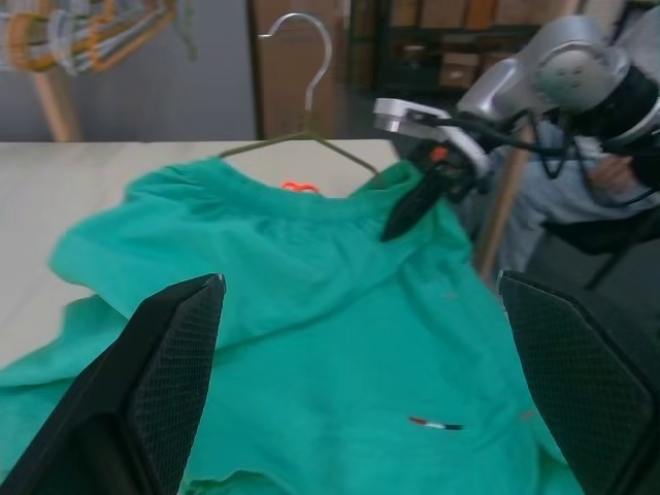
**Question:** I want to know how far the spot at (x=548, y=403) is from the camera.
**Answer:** 8.2 cm

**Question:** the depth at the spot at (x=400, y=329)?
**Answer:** 32.2 cm

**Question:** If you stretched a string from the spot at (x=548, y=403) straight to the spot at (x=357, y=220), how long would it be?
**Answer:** 32.6 cm

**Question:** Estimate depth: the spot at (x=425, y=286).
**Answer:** 35.4 cm

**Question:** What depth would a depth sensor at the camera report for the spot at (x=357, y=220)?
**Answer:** 40.1 cm

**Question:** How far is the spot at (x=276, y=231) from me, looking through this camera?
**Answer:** 37.3 cm

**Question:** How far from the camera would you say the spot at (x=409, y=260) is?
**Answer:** 37.8 cm

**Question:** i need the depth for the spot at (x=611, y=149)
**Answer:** 35.3 cm

